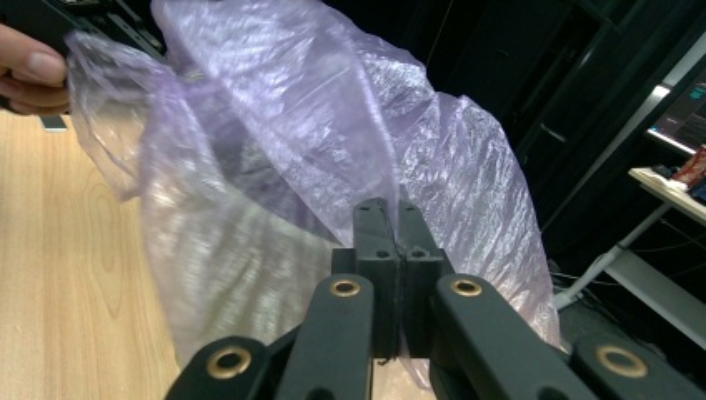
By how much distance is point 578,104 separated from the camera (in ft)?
5.87

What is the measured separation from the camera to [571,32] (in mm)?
1398

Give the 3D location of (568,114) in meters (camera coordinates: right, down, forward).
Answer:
(0.952, -0.377, 1.583)

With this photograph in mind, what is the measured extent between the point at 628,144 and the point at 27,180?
210.1 centimetres

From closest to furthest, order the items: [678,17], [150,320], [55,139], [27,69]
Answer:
[27,69] < [150,320] < [55,139] < [678,17]

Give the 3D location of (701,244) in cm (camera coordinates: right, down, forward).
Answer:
(147.5, 18.7, 152.0)

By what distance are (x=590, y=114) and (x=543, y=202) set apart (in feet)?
1.70

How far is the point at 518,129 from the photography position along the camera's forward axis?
1.60 metres

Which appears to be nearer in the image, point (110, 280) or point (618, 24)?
point (110, 280)

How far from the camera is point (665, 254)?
1.61m

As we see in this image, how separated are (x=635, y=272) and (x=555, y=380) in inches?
78.54

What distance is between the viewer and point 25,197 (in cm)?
33.8

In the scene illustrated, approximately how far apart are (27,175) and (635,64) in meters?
2.18

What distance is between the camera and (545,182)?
2019mm

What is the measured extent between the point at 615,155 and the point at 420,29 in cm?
113.1

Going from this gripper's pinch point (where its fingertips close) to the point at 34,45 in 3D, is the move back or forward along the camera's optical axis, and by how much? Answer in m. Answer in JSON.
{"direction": "forward", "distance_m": 0.085}

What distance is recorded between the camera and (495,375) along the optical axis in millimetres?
49

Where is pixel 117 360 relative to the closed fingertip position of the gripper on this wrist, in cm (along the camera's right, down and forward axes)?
(-17.8, 10.9, 14.6)

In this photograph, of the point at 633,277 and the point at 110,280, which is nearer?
the point at 110,280

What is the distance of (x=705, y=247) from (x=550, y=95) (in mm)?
929

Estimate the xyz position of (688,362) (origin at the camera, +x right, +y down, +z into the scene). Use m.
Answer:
(1.509, 0.730, 1.621)

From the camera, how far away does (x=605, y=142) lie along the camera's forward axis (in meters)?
1.79

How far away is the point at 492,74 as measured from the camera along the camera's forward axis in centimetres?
145.9

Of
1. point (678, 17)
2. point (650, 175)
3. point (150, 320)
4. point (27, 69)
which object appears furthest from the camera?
point (678, 17)

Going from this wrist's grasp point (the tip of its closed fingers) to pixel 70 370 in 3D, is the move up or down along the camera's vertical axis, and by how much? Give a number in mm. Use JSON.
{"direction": "down", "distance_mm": 109}

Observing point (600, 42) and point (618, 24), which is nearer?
point (600, 42)

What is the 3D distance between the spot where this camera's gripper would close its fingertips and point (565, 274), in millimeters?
2160
